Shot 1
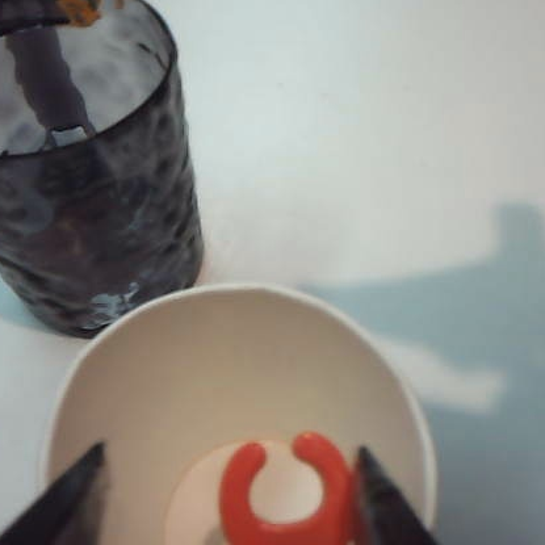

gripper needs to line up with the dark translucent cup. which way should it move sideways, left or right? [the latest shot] Left
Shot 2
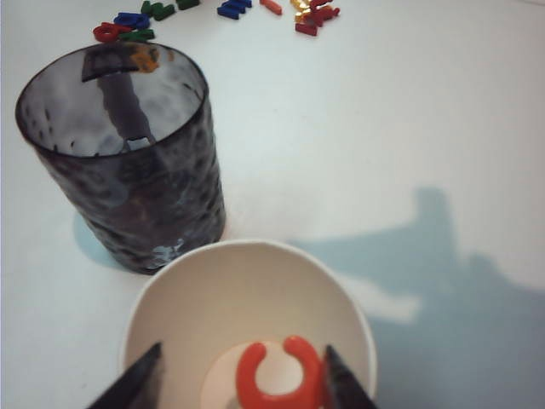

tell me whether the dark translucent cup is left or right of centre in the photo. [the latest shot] Left
